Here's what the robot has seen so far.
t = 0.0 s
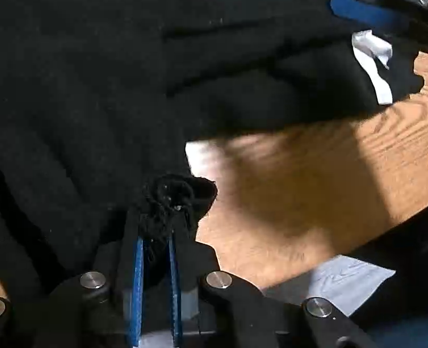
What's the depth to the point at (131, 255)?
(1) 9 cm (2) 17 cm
1
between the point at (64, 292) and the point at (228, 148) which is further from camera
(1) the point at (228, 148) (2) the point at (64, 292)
1
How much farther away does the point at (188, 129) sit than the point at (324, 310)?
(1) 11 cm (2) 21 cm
1
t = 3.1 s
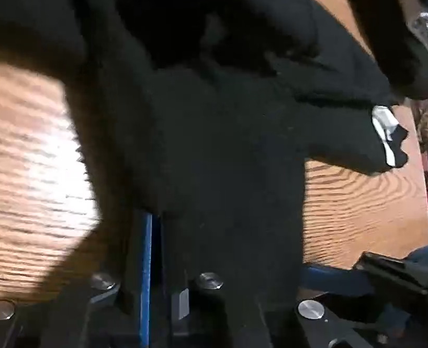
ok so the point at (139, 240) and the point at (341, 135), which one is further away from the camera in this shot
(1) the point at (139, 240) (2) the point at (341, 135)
2
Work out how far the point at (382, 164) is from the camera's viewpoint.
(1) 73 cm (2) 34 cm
2
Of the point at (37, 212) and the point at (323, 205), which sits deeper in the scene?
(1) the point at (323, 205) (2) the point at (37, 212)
1
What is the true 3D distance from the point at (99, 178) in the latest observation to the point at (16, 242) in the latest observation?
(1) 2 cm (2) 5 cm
2
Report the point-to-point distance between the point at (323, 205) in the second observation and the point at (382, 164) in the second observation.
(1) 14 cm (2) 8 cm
1
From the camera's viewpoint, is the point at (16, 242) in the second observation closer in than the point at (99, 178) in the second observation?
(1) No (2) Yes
2
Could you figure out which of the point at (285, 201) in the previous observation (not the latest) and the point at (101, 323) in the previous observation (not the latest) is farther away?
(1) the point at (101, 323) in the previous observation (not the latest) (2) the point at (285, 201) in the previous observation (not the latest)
2
